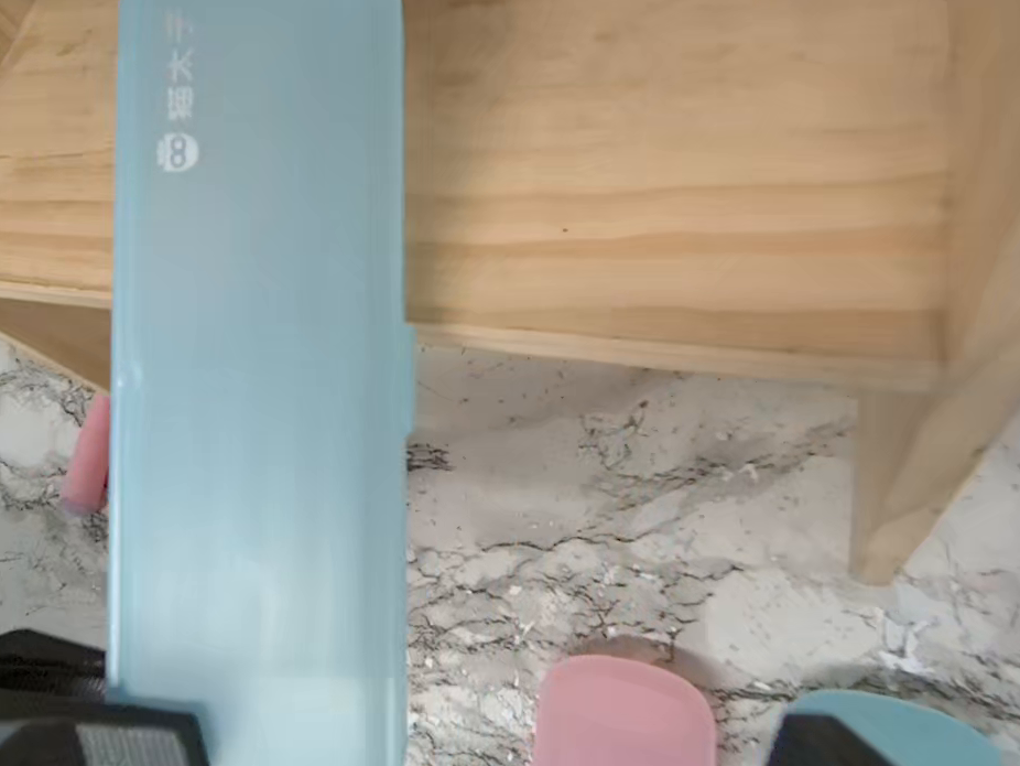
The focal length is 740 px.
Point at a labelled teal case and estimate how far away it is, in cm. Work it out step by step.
Pixel: (263, 340)
Edges: (112, 387), (412, 392)
Apparent span = sqrt((412 - 112)^2 + (392 - 387)^2) = 300 px
Physical span ≈ 7.8 cm
Distance from the camera = focal length * physical span / apparent span = 740 * 7.8 / 300 = 19.2 cm
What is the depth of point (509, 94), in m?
0.216
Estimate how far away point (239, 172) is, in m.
0.189
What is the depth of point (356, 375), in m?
0.182
